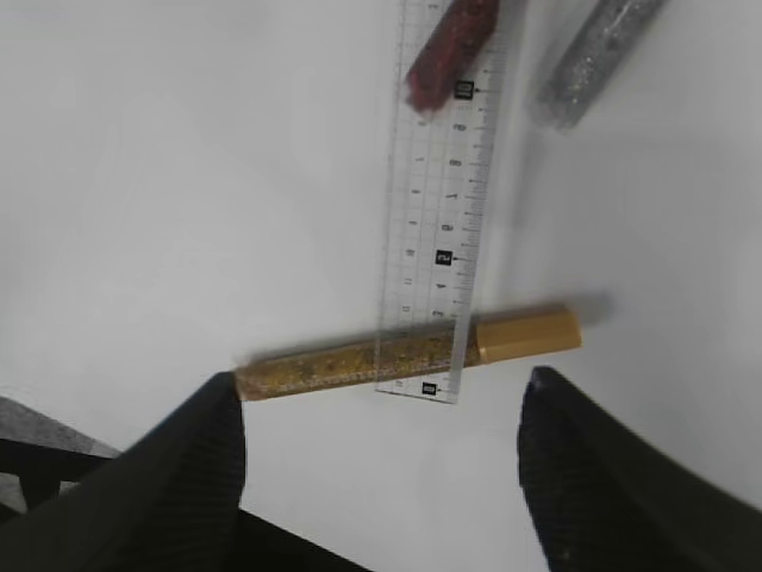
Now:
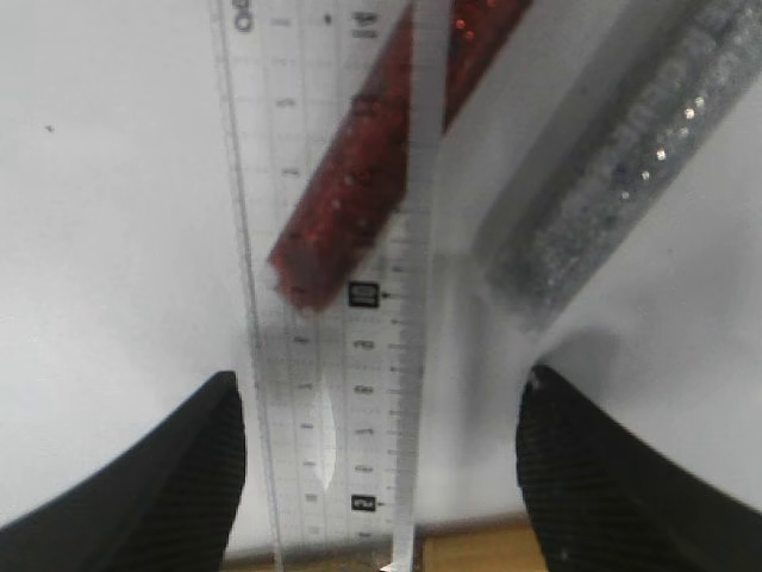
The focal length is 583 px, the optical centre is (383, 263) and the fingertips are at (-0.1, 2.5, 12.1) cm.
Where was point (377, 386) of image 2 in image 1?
[464, 159]
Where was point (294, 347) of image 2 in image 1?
[416, 129]
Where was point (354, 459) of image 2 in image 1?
[442, 219]
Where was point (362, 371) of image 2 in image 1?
[456, 147]
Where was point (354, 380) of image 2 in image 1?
[450, 155]
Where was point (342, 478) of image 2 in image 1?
[432, 235]
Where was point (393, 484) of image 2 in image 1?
[466, 241]
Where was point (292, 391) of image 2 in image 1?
[409, 163]
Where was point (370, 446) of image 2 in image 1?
[454, 208]
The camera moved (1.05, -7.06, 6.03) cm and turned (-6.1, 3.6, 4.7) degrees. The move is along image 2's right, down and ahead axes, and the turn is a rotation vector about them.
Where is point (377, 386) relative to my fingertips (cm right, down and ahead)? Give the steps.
Same point in image 1: (464, 159)
Lens distortion: small
Corrected for the turn = (464, 159) rotated by (6.1, -3.6, -4.7) degrees = (417, 89)
Parallax in y = 89 - 386 = -297 px
Pixels from centre = 89 - 263 = -174 px
Depth = (focal length * move down - pixels from centre * move ahead) / parallax = (583 * (-7.06) - (-174) * 6.03) / (-297) = (-4115.98 - (-1049.22)) / (-297) = -3066.76 / (-297) = 10.3 cm
Right of the camera = (x - centre x) * depth / focal length = (377 - 383) * 10.3 / 583 = -0.1 cm
Down from the camera = (y - centre y) * depth / focal length = (386 - 263) * 10.3 / 583 = 2.2 cm
Offset = (right, down, depth) - fingertips = (-0.1, 2.2, 10.3) - (-0.1, 2.5, 12.1) = (0.0, -0.3, -1.8) cm
Would the fingertips close on that exact spot? maybe
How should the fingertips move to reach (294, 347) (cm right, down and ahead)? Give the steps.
Same point in image 1: (416, 129)
Lens distortion: small
Corrected for the turn = (416, 129) rotated by (6.1, -3.6, -4.7) degrees = (366, 61)
Parallax in y = 61 - 347 = -286 px
Pixels from centre = 61 - 263 = -202 px
Depth = (focal length * move down - pixels from centre * move ahead) / parallax = (583 * (-7.06) - (-202) * 6.03) / (-286) = (-4115.98 - (-1218.06)) / (-286) = -2897.92 / (-286) = 10.1 cm
Right of the camera = (x - centre x) * depth / focal length = (294 - 383) * 10.1 / 583 = -1.5 cm
Down from the camera = (y - centre y) * depth / focal length = (347 - 263) * 10.1 / 583 = 1.5 cm
Offset = (right, down, depth) - fingertips = (-1.5, 1.5, 10.1) - (-0.1, 2.5, 12.1) = (-1.4, -1.0, -2.0) cm
Would the fingertips close on that exact spot? no
